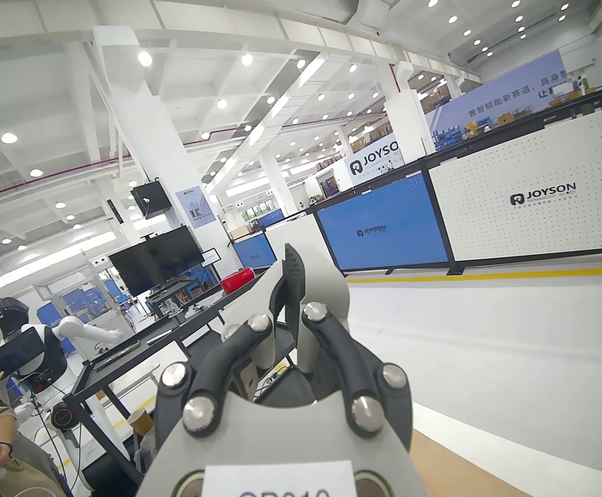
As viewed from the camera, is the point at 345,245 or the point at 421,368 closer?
the point at 421,368

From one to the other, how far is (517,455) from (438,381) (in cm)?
97.5

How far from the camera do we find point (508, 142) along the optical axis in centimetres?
159.5

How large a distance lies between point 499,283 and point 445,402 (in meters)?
1.240

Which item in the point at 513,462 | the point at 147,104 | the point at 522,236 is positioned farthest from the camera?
the point at 147,104

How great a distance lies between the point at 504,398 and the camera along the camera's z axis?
1.067 m

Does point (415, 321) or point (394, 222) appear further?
point (394, 222)

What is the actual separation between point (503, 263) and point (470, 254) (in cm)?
28.0

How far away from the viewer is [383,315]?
2144mm

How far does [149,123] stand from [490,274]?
16.448 ft

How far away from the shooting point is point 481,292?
1.855 m

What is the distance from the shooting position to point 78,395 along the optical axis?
587 mm

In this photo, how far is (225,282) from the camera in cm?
94.7

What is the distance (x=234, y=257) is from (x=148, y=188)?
1.755 m

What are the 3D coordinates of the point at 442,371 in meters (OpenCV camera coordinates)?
(0.878, 0.732, 1.359)

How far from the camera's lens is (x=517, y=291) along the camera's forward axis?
1.678 meters

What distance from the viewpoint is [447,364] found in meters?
1.385

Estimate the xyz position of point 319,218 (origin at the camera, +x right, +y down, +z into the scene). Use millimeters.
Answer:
(298, -419, 3128)

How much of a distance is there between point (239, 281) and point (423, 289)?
2.021 metres

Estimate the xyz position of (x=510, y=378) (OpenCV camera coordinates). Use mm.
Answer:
(1128, 671, 1138)

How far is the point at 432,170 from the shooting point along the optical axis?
80.07 inches

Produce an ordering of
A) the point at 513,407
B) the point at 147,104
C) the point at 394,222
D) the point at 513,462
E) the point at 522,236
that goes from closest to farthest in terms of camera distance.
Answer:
the point at 513,462
the point at 513,407
the point at 522,236
the point at 394,222
the point at 147,104

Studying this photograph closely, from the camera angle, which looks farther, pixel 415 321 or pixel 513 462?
pixel 415 321
